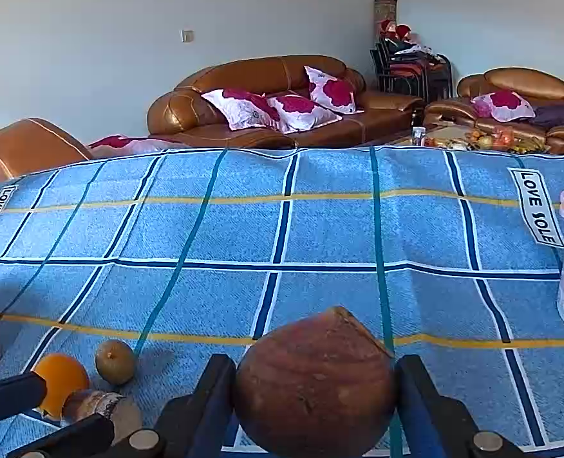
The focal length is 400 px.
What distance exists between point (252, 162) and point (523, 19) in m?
4.010

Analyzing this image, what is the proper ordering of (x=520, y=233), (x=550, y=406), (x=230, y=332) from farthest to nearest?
1. (x=520, y=233)
2. (x=230, y=332)
3. (x=550, y=406)

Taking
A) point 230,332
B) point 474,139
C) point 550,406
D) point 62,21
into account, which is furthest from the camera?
point 62,21

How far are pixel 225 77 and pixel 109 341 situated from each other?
265.8 cm

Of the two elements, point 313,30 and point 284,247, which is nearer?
point 284,247

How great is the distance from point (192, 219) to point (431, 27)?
13.977ft

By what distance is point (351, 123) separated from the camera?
8.624ft

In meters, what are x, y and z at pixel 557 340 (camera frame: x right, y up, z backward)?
(0.177, -0.069, -0.202)

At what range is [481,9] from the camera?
319.2 cm

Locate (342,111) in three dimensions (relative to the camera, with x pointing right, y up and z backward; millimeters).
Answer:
(444, 887, -2859)

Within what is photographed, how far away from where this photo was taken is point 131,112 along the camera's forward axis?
2428mm

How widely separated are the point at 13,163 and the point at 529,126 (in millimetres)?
3156

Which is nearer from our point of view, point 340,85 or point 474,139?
point 474,139

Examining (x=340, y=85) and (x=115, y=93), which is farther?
(x=340, y=85)

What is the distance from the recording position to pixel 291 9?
3.127 metres

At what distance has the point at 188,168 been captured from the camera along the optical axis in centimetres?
39.9

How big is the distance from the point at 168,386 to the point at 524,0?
4.279 metres

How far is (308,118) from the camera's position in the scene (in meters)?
2.486

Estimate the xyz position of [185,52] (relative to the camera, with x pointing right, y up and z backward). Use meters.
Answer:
(-0.703, 1.273, -2.590)

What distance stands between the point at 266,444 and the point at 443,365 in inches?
5.41

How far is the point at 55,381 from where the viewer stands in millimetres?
176

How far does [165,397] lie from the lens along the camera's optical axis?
0.198 m

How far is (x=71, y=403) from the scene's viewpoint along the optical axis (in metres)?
0.158
